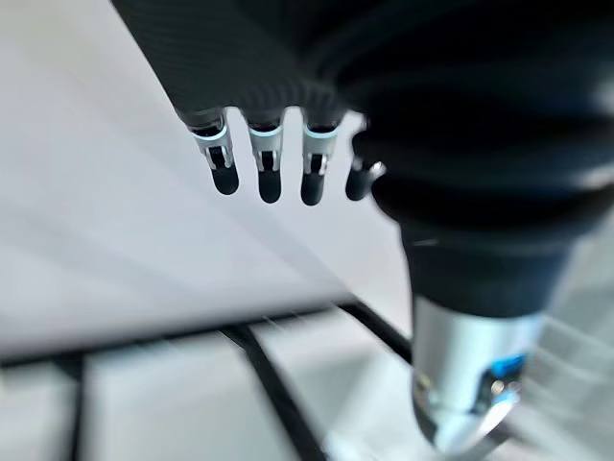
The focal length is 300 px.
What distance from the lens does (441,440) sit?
0.085m

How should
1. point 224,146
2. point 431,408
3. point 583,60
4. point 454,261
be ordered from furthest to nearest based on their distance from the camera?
point 224,146, point 431,408, point 454,261, point 583,60

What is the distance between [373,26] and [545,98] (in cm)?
2.6

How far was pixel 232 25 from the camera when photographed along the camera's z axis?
53 millimetres

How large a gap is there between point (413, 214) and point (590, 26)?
35 millimetres

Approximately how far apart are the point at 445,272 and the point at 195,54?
0.070 metres

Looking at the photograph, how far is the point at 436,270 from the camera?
0.064 metres

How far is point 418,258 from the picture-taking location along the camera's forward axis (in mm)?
67

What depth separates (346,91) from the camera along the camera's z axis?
0.183ft

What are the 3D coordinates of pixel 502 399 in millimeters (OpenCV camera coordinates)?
(46, 36, 71)

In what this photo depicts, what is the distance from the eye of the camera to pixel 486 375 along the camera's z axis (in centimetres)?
6.9

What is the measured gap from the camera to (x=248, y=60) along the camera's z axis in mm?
61

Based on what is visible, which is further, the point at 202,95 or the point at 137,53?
the point at 137,53

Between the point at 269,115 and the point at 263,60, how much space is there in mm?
30

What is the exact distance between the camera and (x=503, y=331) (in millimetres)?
64

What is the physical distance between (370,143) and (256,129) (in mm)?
74

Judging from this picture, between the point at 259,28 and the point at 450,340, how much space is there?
7.7cm

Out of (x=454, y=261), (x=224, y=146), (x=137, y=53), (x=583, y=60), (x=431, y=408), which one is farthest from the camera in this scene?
(x=137, y=53)

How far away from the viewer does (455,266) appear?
61 mm

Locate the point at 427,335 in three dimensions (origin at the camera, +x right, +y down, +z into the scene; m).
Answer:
(0.030, 0.023, 0.077)

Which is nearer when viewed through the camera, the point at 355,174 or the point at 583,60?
the point at 583,60

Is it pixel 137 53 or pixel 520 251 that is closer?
pixel 520 251

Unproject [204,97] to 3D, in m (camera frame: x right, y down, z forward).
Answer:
(-0.028, -0.039, 0.077)
